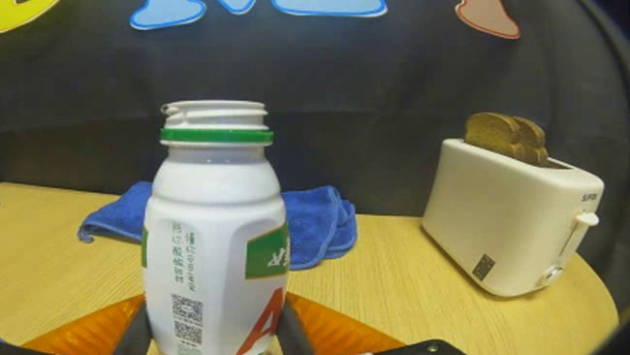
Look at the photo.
(1) Tell me how much more distant the blue towel located at (311,222) is than the spot at pixel (281,251). Report lengths in millimeters. Format: JSON
Solution: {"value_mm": 267}
(2) How much distance separates the camera from the spot at pixel (234,323) in millimeters? Format: JSON
Solution: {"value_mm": 102}
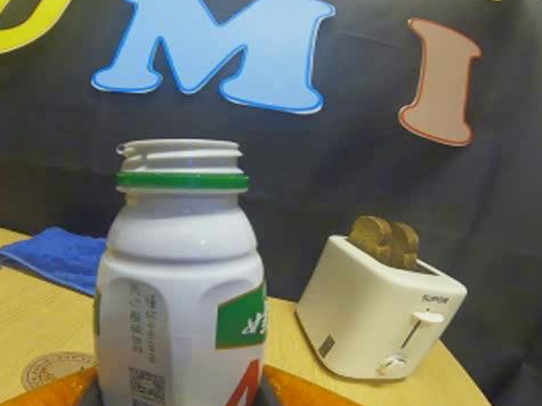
(3) How much distance separates the camera from the spot at pixel (180,322) in millimeters? Format: JSON
Solution: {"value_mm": 93}
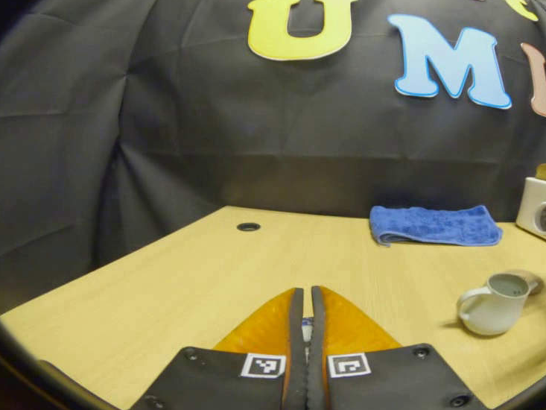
(4) How much distance separates the camera from the wooden table located at (182,285) in millimeters? Format: JSON
Solution: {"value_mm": 324}
